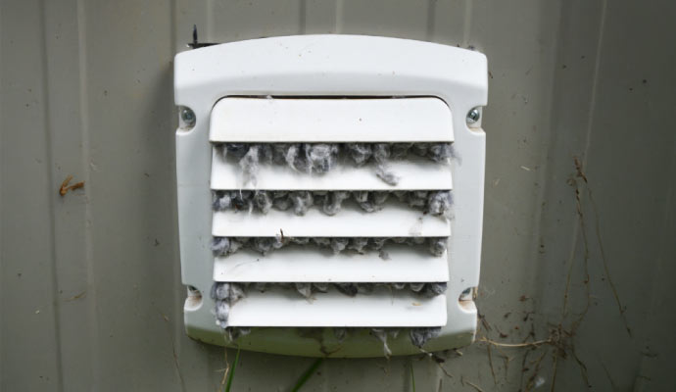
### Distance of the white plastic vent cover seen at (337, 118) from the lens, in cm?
around 46.3 centimetres

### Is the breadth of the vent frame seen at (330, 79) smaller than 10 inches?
yep

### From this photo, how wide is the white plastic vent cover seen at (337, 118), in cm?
around 18.1 centimetres

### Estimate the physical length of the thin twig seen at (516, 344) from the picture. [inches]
around 1.9 inches

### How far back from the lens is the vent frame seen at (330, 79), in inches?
around 18.8 inches

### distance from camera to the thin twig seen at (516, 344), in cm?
around 56.4 centimetres

